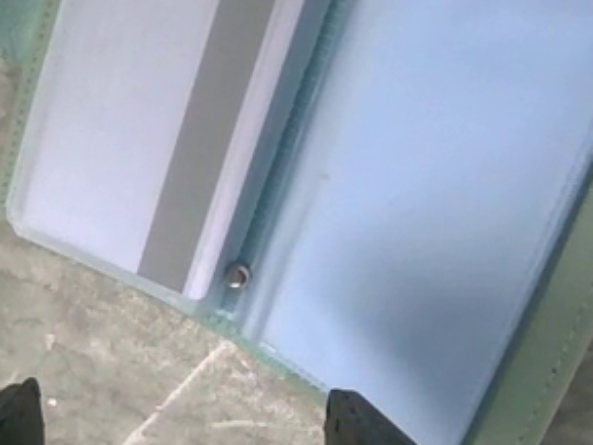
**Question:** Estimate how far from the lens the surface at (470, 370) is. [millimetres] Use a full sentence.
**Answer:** The surface at (470, 370) lies at roughly 174 millimetres from the camera.

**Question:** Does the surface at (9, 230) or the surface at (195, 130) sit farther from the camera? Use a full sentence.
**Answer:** Between the surface at (195, 130) and the surface at (9, 230), the one that lies farther from the camera is the surface at (9, 230).

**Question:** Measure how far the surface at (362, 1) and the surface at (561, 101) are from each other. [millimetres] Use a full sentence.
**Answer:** From the surface at (362, 1) to the surface at (561, 101) it is 50 millimetres.

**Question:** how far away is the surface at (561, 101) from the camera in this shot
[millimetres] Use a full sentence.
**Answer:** The surface at (561, 101) appears at a camera distance of 164 millimetres.

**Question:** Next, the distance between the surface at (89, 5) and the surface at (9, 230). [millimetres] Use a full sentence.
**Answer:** Measured in 3D, the distance from the surface at (89, 5) to the surface at (9, 230) is 73 millimetres.

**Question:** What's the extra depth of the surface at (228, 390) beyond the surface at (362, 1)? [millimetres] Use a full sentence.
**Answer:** Along the viewing axis, the surface at (228, 390) lies beyond the surface at (362, 1) by 32 millimetres.

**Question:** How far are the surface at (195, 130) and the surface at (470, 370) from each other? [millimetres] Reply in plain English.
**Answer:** Straight-line distance, the surface at (195, 130) to the surface at (470, 370): 82 millimetres.

